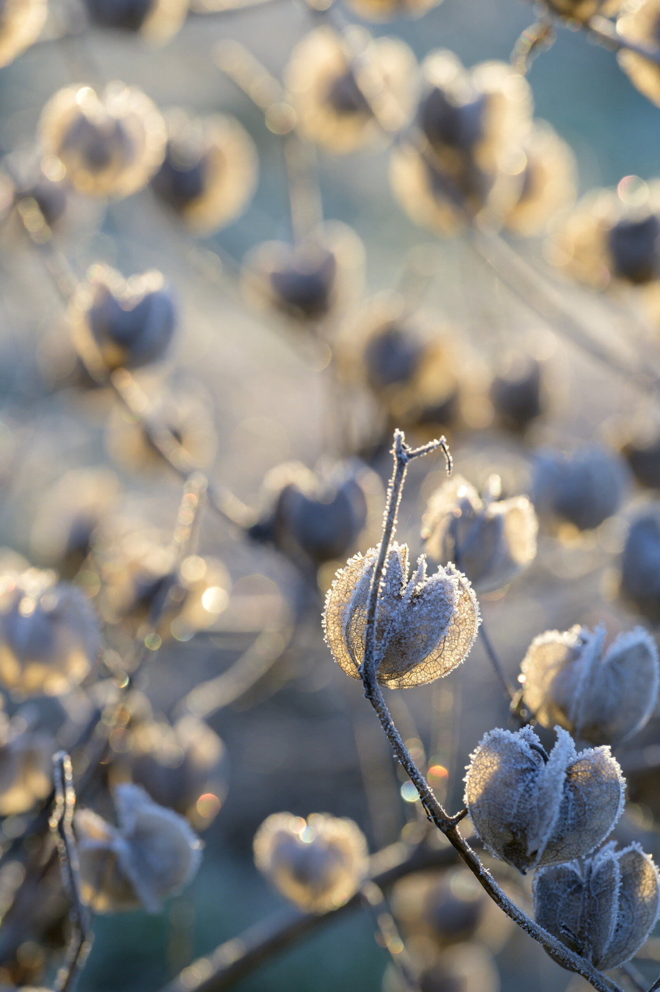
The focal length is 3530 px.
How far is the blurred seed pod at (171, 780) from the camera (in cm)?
84.6
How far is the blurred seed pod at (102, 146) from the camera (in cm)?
91.4
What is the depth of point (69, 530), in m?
1.15
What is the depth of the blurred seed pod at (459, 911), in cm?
91.9
